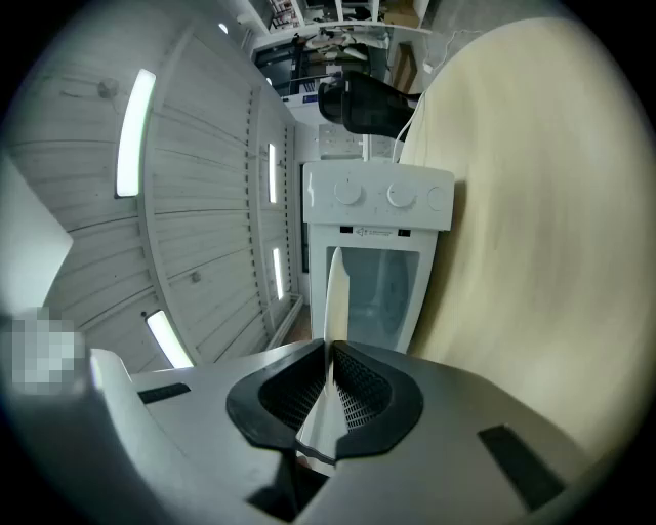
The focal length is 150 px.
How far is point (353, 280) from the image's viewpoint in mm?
530

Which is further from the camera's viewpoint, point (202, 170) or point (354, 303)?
point (202, 170)

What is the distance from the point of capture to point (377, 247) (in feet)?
0.872

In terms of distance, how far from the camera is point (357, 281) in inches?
20.88

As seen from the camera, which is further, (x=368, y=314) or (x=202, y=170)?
(x=202, y=170)

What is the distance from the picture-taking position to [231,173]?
1.917 metres

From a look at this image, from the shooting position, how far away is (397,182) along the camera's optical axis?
0.202 m

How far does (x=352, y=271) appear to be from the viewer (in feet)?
1.705

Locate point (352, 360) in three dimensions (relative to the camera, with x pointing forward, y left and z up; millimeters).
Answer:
(81, -13, -57)

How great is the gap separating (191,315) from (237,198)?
70.65 inches

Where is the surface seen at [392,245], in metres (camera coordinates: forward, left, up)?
(0.263, -0.112, 0.029)

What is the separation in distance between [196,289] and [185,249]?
0.499 meters

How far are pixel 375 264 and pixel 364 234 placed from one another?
269 mm

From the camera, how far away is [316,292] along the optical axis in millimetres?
303

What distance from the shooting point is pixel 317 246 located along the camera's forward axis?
0.899 ft

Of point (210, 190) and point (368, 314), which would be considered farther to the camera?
point (210, 190)

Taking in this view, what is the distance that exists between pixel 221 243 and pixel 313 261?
223.6 centimetres
